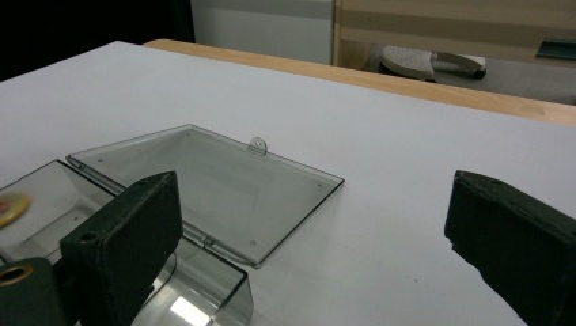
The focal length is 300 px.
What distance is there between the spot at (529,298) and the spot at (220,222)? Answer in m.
0.187 metres
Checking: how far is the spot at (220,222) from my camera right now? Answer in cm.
22.1 centimetres
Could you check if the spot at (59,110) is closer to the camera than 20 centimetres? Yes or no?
No
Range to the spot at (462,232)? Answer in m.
0.086 metres
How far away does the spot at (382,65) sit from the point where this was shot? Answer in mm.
1834 millimetres
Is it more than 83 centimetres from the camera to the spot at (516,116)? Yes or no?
No
